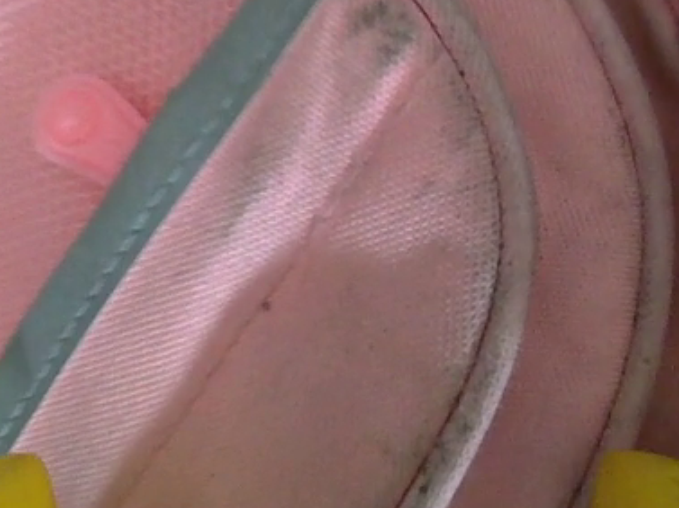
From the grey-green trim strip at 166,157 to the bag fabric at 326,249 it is 2.4 centimeters.
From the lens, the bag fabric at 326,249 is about 9.6 centimeters away.
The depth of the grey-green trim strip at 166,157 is 9.1 centimeters.
